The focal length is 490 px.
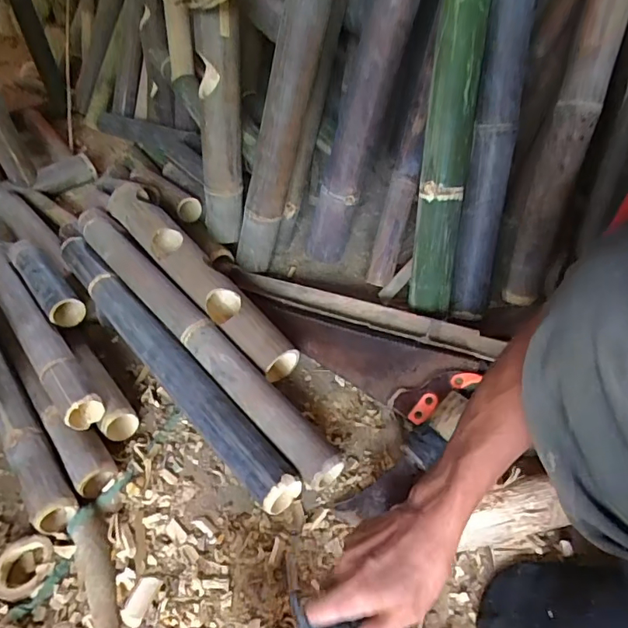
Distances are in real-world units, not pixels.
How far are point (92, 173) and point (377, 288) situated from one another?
0.941 metres

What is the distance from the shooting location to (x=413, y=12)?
2.604ft

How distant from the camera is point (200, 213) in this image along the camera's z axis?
106.3 cm

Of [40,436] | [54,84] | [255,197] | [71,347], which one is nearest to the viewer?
[40,436]

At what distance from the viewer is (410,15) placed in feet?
2.619

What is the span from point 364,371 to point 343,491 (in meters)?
0.202

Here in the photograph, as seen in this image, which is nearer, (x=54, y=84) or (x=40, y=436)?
(x=40, y=436)

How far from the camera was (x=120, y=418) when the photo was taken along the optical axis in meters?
0.755

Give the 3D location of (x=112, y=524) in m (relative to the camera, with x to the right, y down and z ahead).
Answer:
(-0.268, 0.279, 0.658)

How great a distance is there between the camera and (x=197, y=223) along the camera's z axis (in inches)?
42.68

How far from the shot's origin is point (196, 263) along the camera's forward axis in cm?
85.2

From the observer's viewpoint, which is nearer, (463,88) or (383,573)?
(383,573)

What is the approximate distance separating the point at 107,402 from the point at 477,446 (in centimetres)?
54.9

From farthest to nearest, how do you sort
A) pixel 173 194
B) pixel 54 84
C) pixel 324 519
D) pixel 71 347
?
pixel 54 84
pixel 173 194
pixel 71 347
pixel 324 519

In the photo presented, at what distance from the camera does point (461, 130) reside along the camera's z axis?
759 mm

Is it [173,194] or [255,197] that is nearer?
[255,197]

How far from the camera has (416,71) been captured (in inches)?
40.24

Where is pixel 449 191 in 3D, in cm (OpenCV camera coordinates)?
(21.1, -19.1, 77.0)

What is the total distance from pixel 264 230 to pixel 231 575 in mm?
593

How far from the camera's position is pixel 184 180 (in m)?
1.138

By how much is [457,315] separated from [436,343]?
11.1cm

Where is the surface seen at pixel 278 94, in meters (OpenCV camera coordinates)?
(-0.059, -0.367, 0.828)

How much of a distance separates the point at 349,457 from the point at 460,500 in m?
0.302
